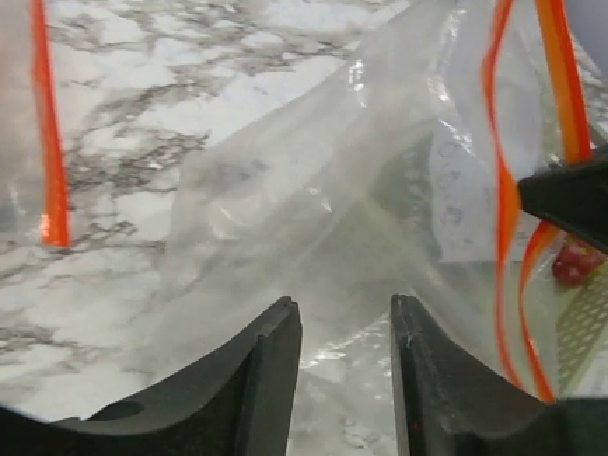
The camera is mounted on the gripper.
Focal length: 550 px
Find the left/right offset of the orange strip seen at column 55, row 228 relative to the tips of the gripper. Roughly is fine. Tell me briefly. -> About 154 mm to the left, I think.
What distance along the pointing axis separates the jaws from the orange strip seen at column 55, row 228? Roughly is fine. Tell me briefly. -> Around 104 mm forward.
